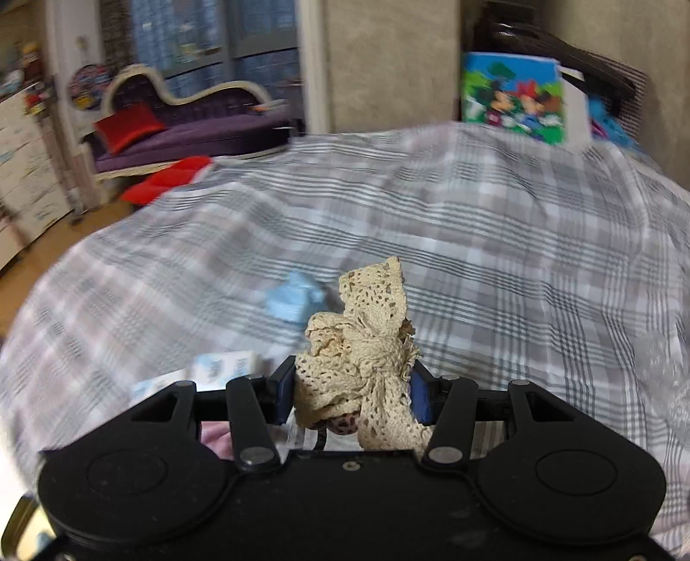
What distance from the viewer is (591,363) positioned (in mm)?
300

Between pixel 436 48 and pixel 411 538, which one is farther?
pixel 436 48

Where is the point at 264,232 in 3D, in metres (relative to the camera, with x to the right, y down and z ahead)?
(-0.143, -0.084, 0.499)

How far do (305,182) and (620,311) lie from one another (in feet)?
1.870

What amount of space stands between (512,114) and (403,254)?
46.0 cm

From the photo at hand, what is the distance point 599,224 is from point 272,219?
0.535 meters

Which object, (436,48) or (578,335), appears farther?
(436,48)

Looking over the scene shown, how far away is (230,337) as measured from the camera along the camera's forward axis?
1.186 ft

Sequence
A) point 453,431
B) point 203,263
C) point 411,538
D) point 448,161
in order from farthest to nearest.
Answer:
point 448,161, point 203,263, point 453,431, point 411,538

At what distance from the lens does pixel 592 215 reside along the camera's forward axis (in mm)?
399

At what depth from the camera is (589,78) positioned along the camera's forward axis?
0.515 meters

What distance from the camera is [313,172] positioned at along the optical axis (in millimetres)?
559

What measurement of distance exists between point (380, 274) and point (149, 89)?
7.971 feet

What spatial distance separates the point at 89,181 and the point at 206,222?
2.065m

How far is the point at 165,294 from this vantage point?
39.6 cm

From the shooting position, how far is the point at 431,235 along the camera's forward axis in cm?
46.9

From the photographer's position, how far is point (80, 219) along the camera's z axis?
5.373ft

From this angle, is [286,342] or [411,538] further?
[286,342]

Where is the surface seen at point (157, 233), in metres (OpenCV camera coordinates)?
(-0.364, -0.094, 0.513)

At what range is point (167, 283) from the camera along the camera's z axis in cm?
40.3

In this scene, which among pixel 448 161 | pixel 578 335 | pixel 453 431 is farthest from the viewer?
pixel 448 161

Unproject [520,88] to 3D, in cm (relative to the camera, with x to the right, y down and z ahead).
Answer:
(37.6, -44.2, 55.7)

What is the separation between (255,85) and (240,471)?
1.924 metres
